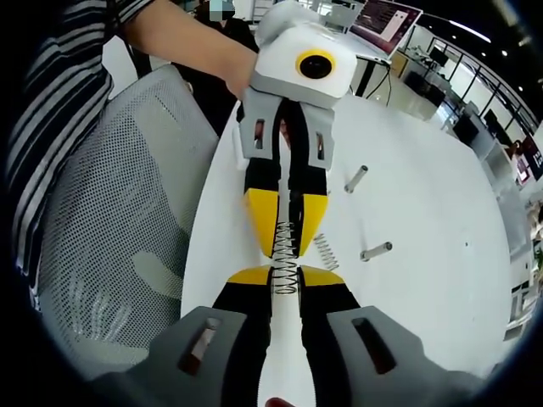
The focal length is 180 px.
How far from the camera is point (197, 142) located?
266 millimetres

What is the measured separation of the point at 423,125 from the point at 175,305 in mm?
944

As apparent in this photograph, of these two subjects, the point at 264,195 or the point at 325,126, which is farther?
the point at 325,126

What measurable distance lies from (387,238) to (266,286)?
244 millimetres

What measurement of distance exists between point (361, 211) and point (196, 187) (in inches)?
10.64

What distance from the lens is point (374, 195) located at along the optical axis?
29.3 centimetres

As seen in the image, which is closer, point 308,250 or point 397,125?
point 308,250

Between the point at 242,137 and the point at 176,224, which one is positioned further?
the point at 176,224

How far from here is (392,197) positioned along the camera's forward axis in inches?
11.68

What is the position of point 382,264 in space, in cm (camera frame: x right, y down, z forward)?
(15.4, 10.6, 22.3)

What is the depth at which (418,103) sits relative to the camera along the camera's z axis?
2594 millimetres

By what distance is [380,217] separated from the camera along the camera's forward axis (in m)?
0.268

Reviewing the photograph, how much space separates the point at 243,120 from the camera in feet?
0.403

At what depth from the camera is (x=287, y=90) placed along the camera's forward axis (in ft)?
0.404

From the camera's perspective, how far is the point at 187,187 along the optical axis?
249 mm

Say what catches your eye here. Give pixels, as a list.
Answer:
- grey mesh chair (127, 254)

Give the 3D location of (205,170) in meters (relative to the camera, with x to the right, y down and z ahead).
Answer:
(-0.127, -0.042, 0.291)

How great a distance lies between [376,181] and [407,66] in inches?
192.57
